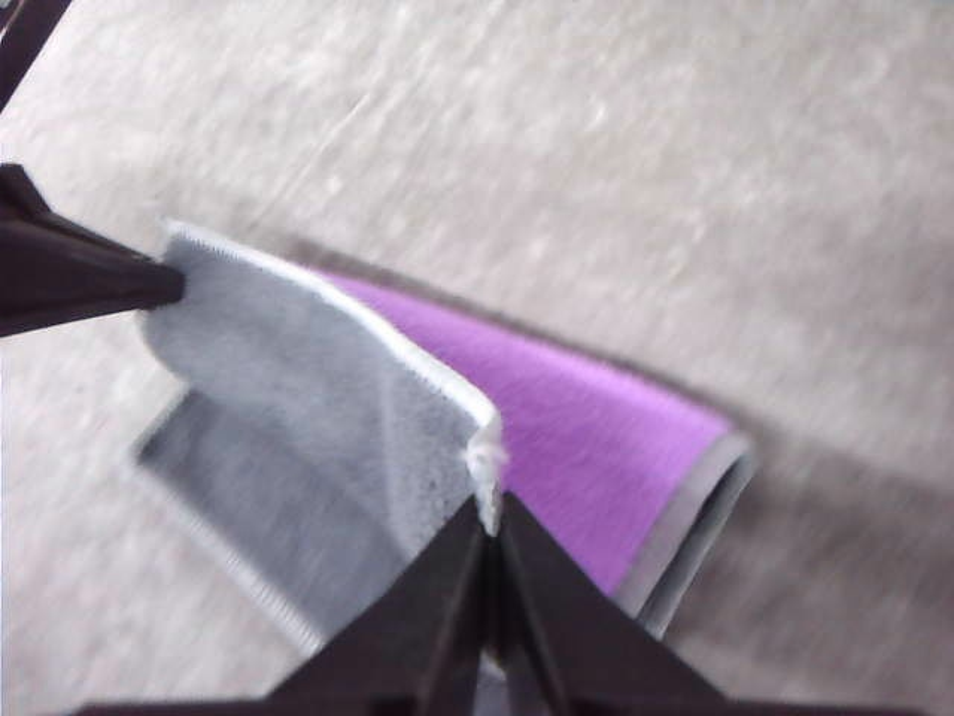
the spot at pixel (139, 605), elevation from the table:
0.000 m.
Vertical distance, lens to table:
0.164 m.
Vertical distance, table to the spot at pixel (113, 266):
0.082 m.
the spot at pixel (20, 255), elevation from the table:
0.105 m.
